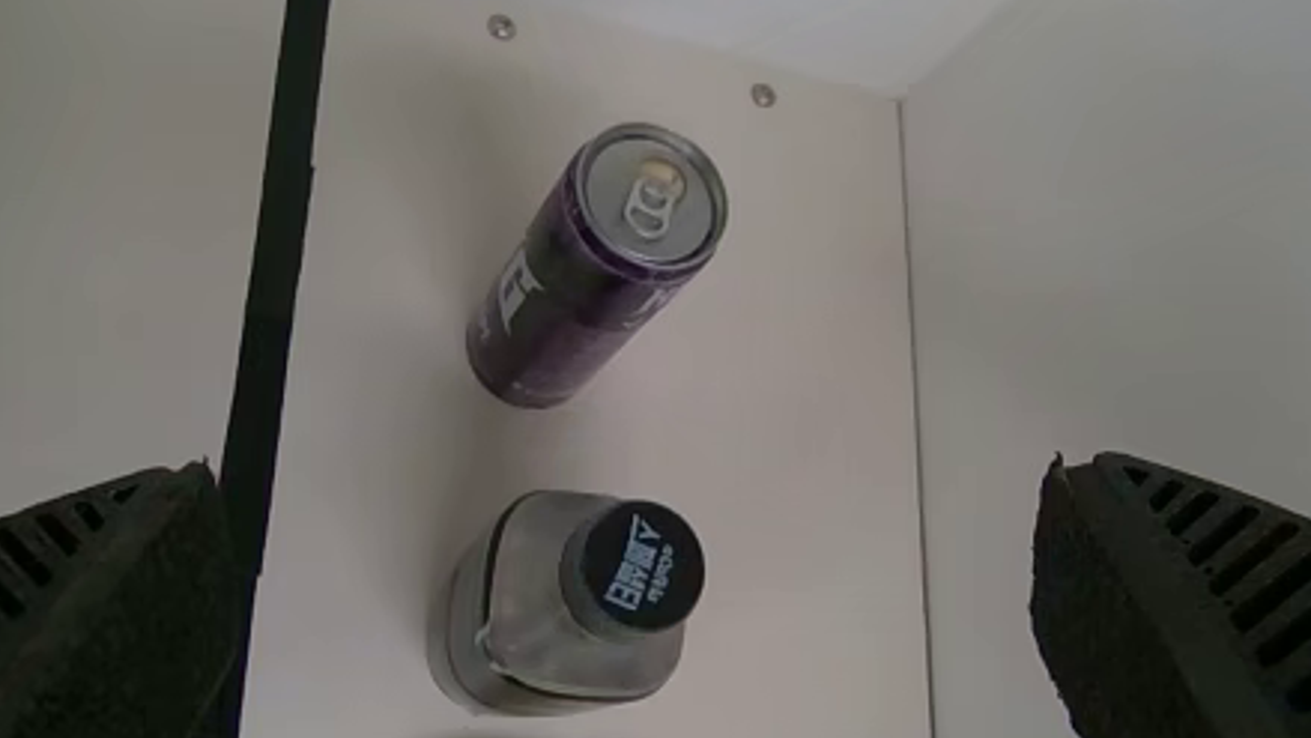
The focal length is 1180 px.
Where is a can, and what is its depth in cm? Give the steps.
Location: (634, 216)
Edges: (539, 213), (646, 321)
Span in the image = sqrt((646 - 539)^2 + (321 - 213)^2) = 152 px
Actual span ≈ 5.3 cm
Depth = focal length * actual span / span in the image = 1180 * 5.3 / 152 = 41.1 cm
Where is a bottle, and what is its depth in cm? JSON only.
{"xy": [559, 614], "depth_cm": 35.0}
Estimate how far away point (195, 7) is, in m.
0.505
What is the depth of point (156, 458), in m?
0.446
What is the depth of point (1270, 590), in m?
0.087
